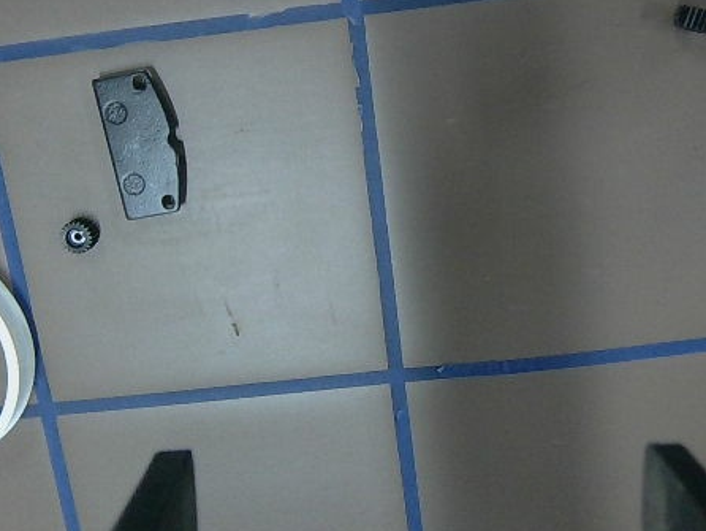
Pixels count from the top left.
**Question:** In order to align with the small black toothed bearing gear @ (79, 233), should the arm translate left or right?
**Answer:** Left

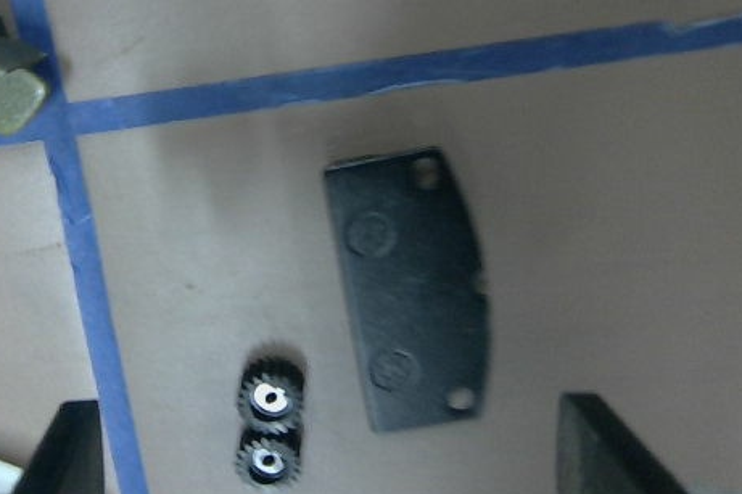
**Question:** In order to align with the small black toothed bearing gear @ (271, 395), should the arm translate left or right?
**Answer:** Left

